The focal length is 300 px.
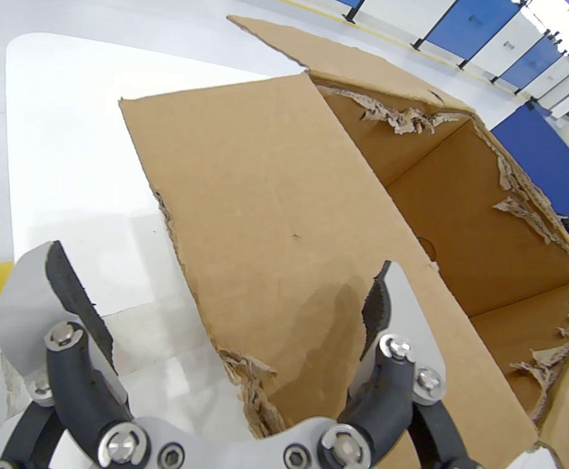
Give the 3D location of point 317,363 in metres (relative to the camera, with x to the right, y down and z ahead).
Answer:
(0.014, 0.053, 0.123)

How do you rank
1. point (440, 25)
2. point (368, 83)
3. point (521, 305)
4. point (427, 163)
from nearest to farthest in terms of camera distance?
point (368, 83), point (521, 305), point (427, 163), point (440, 25)

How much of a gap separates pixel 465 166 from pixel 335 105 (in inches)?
10.07

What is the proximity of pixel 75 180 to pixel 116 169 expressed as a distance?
0.135 feet

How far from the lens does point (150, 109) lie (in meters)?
0.147

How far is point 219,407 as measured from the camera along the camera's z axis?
21.6 centimetres

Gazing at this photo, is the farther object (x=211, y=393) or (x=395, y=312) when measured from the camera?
(x=211, y=393)

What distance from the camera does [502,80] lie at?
5.535 meters

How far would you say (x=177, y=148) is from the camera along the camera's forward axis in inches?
5.32

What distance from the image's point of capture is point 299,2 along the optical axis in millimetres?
3075

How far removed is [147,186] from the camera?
0.282 m

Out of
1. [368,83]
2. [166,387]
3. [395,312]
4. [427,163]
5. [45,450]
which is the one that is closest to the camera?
[45,450]

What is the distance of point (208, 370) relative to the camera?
0.225m

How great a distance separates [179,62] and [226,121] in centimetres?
34.8

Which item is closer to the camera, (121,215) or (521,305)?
(121,215)

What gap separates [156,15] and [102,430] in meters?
2.253

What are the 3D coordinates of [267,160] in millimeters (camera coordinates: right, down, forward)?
(-8, -36, 148)

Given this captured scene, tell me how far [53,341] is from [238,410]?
19.2 cm

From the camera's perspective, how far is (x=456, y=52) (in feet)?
15.253

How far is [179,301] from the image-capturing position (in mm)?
240

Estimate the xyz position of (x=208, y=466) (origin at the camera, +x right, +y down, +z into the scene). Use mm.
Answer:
(-14, 44, 51)

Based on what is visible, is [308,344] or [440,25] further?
[440,25]

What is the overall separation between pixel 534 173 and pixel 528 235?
33.75 inches
